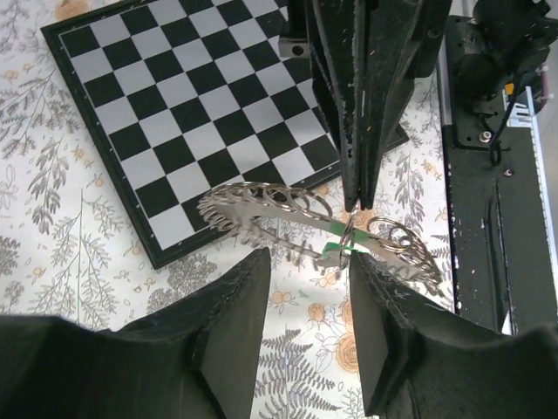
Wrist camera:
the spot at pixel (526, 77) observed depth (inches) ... 19
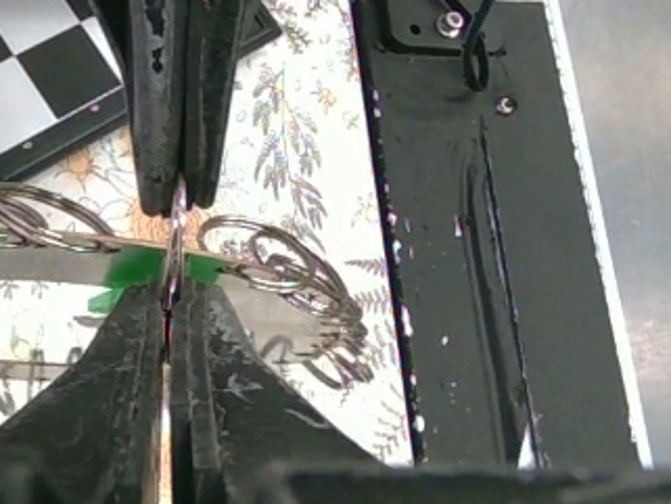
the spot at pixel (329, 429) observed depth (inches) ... 3
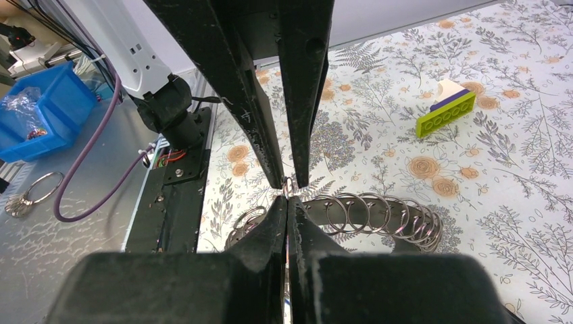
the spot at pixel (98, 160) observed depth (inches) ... 25
